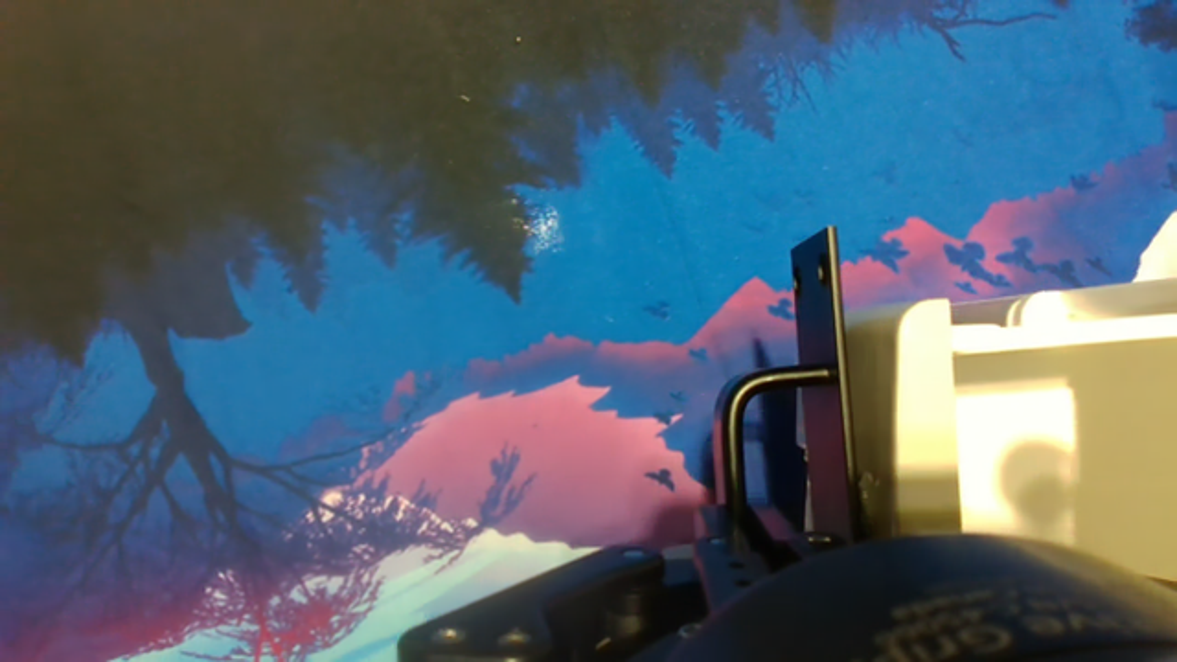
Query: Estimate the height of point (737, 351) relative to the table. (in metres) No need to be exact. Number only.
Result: 0.00
